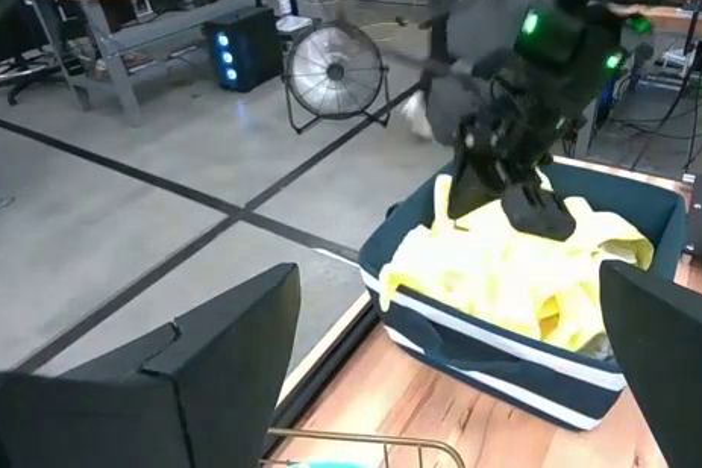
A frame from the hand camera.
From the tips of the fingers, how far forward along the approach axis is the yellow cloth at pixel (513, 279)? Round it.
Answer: Around 0.33 m
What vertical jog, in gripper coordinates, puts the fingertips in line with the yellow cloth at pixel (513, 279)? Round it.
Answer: 0.18 m down
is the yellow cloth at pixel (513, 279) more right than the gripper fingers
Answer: Yes
